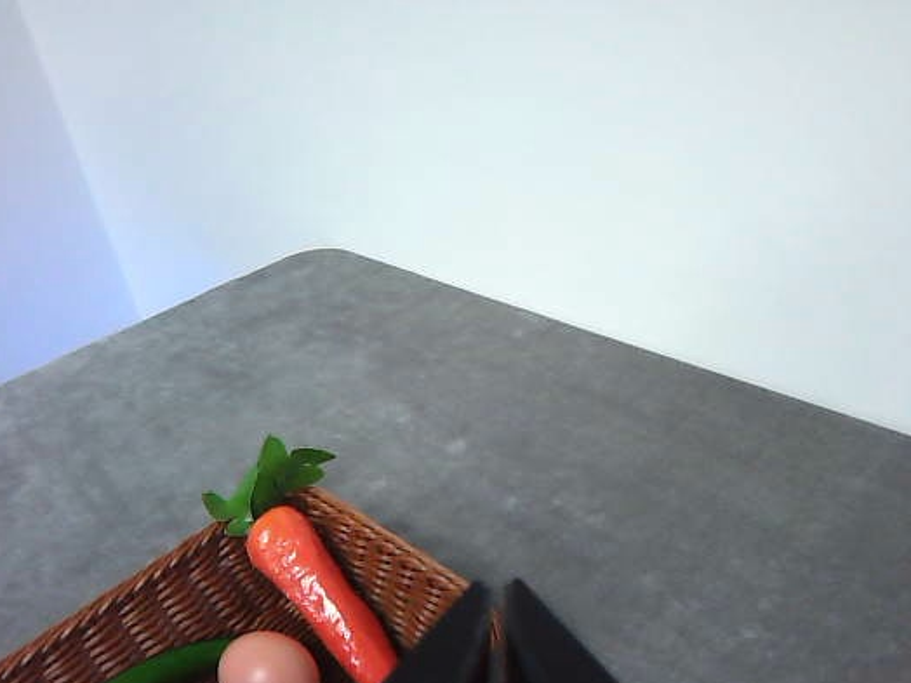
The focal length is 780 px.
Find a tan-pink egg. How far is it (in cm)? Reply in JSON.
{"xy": [268, 676], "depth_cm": 39.9}
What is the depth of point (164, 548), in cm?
55.4
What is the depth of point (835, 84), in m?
0.511
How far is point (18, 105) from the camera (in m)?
1.094
